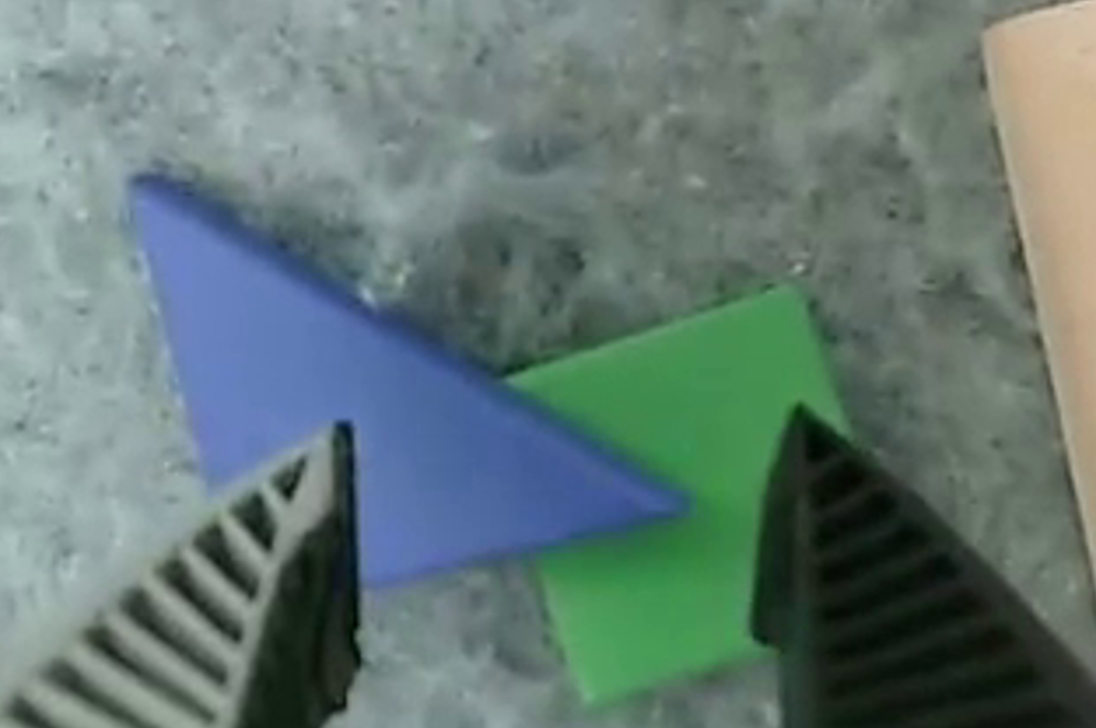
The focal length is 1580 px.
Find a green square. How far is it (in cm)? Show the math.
Location: (688, 397)
Endpoints: (640, 335), (742, 658)
Size in pixels = √((742 - 640)² + (658 - 335)²) = 339 px
True size ≈ 3.5 cm
Distance from the camera = focal length · true size / size in pixels = 1580 · 3.5 / 339 = 16.3 cm
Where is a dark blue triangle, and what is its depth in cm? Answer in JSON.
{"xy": [470, 474], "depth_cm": 15.6}
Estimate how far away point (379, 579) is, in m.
0.16
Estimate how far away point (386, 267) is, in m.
0.18
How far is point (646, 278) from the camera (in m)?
0.18
